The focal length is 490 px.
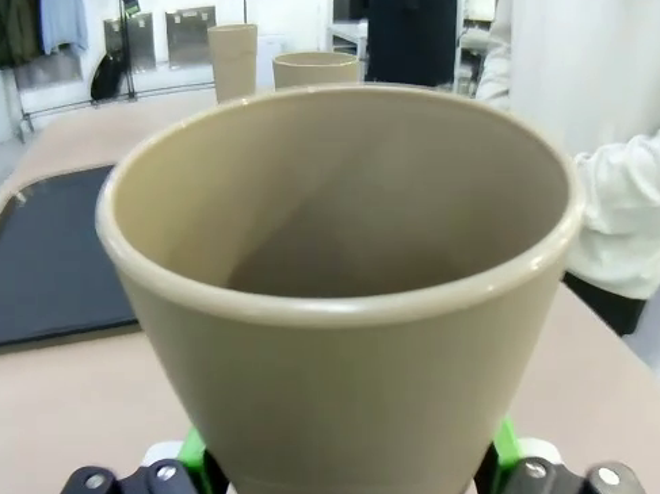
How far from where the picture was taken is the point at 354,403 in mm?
61

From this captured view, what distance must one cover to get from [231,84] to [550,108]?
1.638 feet

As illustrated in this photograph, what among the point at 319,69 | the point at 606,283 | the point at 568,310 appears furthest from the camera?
the point at 606,283

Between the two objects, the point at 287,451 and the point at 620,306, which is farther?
the point at 620,306

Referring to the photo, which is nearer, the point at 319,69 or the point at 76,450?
the point at 76,450

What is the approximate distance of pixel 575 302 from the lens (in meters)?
0.38

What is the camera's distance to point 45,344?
337 mm

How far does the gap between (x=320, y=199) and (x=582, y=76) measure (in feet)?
1.80

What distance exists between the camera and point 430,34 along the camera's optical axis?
2020 mm

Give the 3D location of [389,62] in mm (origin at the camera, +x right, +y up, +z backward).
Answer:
(269, 849, -2145)

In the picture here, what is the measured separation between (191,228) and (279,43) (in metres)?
4.08

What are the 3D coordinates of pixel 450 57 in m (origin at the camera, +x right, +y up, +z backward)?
(0.554, 0.886, -2.127)

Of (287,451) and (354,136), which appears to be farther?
(354,136)

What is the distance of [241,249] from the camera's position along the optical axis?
0.12 metres

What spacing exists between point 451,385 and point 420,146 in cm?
6.2

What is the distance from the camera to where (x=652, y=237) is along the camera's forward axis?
0.51 metres

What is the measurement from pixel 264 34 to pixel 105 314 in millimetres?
3884

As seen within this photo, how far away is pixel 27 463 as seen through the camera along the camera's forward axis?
24.4 centimetres

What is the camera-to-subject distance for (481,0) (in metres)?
2.75

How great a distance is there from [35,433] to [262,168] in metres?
0.27

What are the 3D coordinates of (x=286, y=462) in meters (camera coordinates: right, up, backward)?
(-0.007, -0.035, -0.074)

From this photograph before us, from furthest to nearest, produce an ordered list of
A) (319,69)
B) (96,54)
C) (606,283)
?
(96,54) > (606,283) > (319,69)

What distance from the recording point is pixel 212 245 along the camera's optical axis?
0.365 feet
